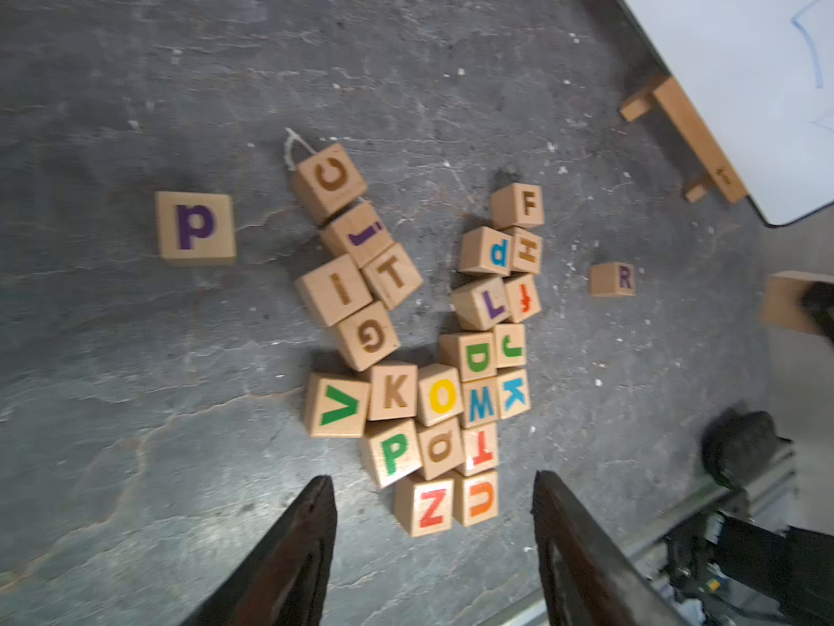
Operator: From the tips of the fingers, how far forward along the approach axis is the grey stone slab at pixel (127, 453)?
[A] 3.7 cm
[B] 9.8 cm
[C] 6.0 cm
Robot: C
Operator: In which lateral direction, left or right, does the grey stone slab at pixel (127, 453) sit relative to the gripper?
[A] right
[B] left
Robot: B
